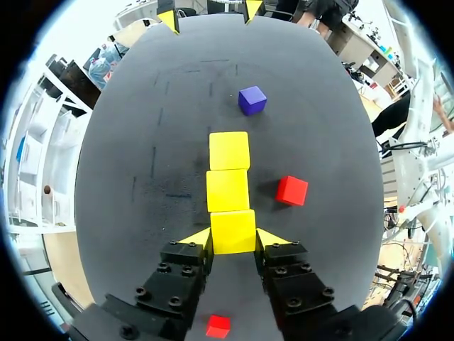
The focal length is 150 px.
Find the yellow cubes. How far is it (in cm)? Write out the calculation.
Position in the image: (228, 190)
Opposite edges: (226, 169), (228, 211)
Apparent size = √((228 - 226)² + (211 - 169)²) = 42 px
Physical size ≈ 2.9 cm
Depth = focal length · physical size / apparent size = 150 · 2.9 / 42 = 10.4 cm
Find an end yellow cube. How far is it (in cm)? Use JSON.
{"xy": [233, 231], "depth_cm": 9.9}
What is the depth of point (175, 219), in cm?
18.8
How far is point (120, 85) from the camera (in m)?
0.230
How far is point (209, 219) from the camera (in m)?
0.190
